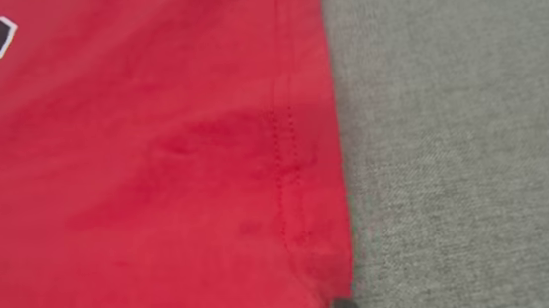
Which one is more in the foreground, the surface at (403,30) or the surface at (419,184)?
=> the surface at (419,184)
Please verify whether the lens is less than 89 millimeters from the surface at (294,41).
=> nope
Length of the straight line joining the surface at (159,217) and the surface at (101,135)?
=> 44 millimeters
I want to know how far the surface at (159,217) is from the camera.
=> 142 millimeters
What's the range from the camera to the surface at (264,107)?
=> 156 millimeters
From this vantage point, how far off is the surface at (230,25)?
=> 196 millimeters
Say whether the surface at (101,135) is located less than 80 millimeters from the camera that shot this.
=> nope
